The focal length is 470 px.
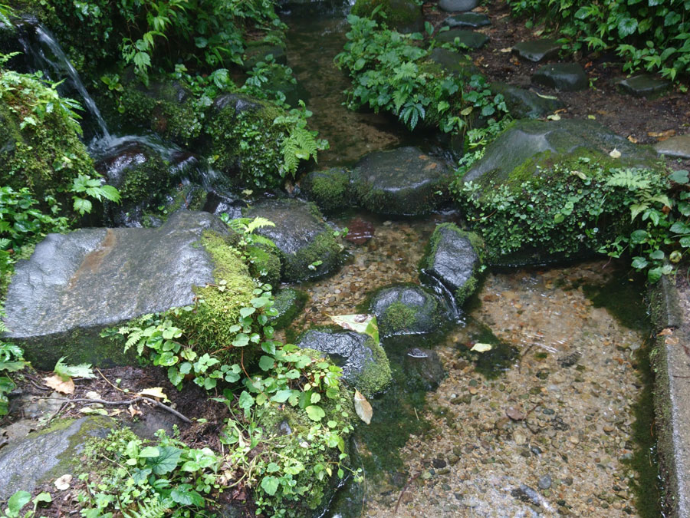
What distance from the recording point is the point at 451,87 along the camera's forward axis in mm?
6601

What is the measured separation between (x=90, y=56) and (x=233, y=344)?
4.93 meters

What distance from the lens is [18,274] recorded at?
3.43m

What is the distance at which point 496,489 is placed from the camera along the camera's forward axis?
3.41 m

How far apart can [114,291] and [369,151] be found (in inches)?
173

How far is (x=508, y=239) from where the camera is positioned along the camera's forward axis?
5.21 meters

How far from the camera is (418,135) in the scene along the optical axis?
721 cm

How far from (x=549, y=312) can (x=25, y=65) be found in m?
6.12

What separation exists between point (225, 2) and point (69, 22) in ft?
7.88

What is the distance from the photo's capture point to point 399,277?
5213 millimetres

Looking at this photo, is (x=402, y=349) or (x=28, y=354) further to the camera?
(x=402, y=349)

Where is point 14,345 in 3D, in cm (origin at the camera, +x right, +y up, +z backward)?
(-222, -58, -308)

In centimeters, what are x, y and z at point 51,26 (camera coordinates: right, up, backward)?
(-348, 276, -545)

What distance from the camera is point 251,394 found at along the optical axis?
10.7 feet

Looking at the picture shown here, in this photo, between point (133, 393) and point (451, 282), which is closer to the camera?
point (133, 393)

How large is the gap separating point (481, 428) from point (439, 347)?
0.89 m

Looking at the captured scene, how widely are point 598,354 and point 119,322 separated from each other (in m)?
4.05

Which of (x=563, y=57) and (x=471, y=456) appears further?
(x=563, y=57)

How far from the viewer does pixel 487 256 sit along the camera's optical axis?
529 cm

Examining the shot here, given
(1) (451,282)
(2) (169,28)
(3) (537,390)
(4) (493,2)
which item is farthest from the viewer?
(4) (493,2)

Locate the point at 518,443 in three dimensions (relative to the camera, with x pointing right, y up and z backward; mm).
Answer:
(1350, -1440, -3697)

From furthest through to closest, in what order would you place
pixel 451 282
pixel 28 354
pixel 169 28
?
pixel 169 28 > pixel 451 282 > pixel 28 354

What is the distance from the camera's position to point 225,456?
2906mm
